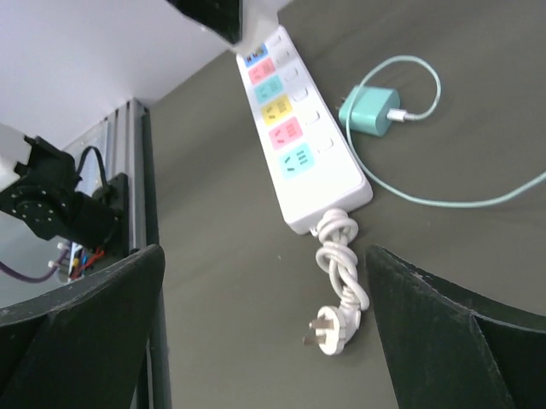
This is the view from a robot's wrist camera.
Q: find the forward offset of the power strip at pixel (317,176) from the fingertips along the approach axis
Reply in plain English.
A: Measured along the approach axis, the fingertips are short of the power strip at pixel (317,176) by 0.133 m.
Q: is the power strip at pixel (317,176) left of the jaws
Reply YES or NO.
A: NO
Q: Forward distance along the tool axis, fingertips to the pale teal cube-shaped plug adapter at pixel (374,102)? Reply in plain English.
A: Measured along the approach axis, the fingertips are short of the pale teal cube-shaped plug adapter at pixel (374,102) by 0.195 m.
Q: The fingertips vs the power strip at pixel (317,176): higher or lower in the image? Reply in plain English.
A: The fingertips are lower in the image.
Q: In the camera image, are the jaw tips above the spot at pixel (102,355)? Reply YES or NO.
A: YES.
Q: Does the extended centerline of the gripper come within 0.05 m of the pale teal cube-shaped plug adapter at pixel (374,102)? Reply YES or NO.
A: NO
